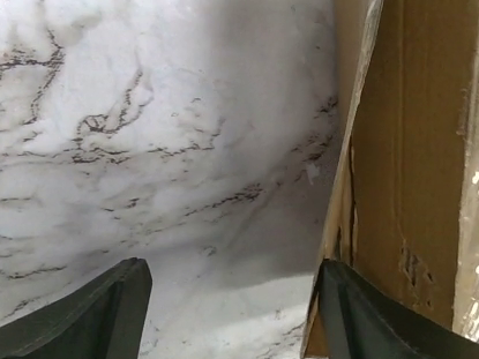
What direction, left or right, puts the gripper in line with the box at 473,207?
The answer is right.
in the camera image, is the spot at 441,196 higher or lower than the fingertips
The spot at 441,196 is higher in the camera image.
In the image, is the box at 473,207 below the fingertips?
No.
